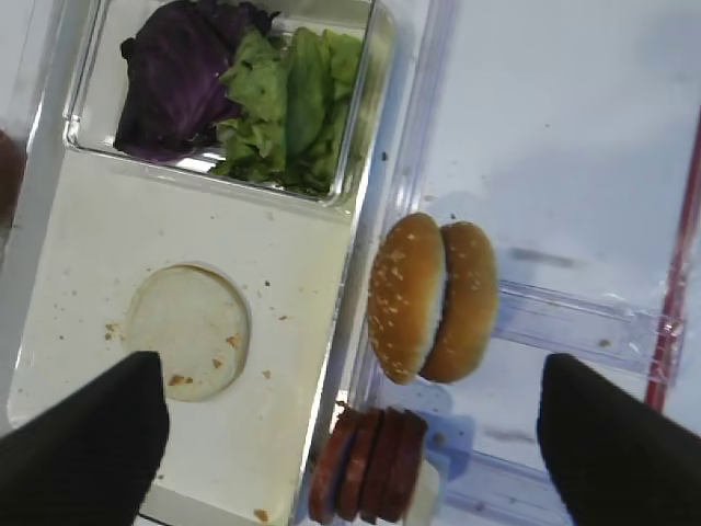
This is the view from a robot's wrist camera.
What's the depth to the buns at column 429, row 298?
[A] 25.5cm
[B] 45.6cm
[A]
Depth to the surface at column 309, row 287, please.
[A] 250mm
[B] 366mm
[B]
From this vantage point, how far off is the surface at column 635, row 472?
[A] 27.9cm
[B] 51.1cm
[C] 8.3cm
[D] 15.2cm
[C]
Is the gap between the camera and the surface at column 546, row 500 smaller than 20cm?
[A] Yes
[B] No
[B]
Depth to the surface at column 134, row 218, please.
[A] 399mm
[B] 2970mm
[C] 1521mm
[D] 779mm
[A]
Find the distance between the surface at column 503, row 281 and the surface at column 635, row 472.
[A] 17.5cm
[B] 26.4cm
[B]
